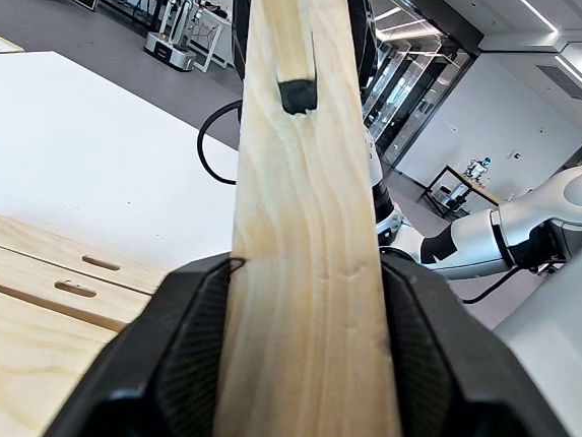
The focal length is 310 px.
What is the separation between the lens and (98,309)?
0.843ft

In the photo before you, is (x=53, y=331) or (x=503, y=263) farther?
(x=503, y=263)

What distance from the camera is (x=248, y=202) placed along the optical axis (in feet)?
0.29

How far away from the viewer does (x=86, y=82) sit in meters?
0.63

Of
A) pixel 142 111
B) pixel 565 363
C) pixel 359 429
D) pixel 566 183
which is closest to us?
pixel 359 429

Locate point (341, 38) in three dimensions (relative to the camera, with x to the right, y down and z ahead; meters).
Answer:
(0.017, -0.058, 0.104)

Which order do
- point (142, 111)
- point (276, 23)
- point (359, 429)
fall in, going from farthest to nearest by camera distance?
1. point (142, 111)
2. point (276, 23)
3. point (359, 429)

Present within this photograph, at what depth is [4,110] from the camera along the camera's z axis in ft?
1.45

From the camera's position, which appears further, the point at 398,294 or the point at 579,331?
the point at 579,331

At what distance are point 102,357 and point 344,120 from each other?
84 mm

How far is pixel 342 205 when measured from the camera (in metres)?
0.09

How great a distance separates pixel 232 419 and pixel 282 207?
54 mm

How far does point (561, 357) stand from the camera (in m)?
0.20

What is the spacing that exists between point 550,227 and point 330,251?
300 millimetres

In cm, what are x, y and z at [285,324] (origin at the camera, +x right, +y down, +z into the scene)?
(-0.1, 2.7, 7.6)

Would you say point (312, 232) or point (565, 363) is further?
point (565, 363)

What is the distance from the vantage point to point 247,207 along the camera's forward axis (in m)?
0.09

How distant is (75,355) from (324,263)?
0.750 ft

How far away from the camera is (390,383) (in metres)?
0.07

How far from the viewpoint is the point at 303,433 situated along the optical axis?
0.216 feet

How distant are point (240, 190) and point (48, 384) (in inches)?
8.29

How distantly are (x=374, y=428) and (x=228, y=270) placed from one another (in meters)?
0.05

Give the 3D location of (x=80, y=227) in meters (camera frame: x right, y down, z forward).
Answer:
(-0.228, 0.010, 0.345)
